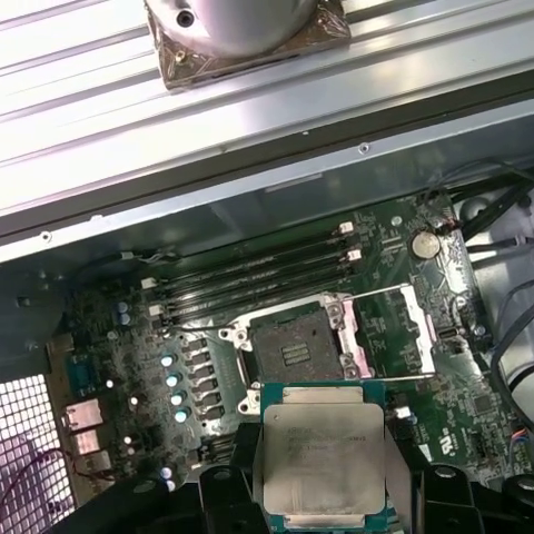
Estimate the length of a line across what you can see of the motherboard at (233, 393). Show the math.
Actual span ≈ 30.4 cm
Edge pixels: (70, 432), (490, 332)
Span in the image = √((490 − 70)² + (432 − 332)²) = 432 px
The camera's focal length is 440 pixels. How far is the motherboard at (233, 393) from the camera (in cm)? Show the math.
Depth = focal length × actual span ÷ span in the image = 440 × 30.4 ÷ 432 = 31.0 cm
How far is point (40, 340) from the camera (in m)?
0.269
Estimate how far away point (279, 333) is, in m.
0.323
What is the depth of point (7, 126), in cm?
36.7
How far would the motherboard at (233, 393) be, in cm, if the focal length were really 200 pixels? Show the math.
Depth = focal length × actual span ÷ span in the image = 200 × 30.4 ÷ 432 = 14.1 cm
